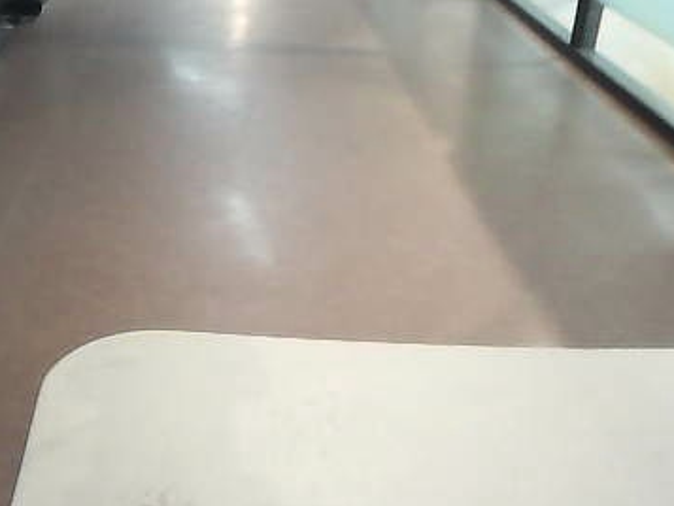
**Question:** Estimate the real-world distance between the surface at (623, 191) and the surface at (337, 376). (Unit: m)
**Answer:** 1.88 meters

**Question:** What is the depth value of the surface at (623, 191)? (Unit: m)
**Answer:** 2.14 meters

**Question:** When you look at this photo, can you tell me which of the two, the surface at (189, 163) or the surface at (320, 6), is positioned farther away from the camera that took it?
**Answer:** the surface at (320, 6)

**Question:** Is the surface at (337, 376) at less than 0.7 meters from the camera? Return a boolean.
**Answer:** true

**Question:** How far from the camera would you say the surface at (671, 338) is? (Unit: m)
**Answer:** 1.63 meters

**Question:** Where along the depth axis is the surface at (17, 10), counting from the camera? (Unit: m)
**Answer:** 3.03 meters

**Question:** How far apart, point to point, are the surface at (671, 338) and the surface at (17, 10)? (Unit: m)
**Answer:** 2.49 meters

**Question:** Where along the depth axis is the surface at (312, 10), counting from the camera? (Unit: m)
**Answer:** 3.37 meters

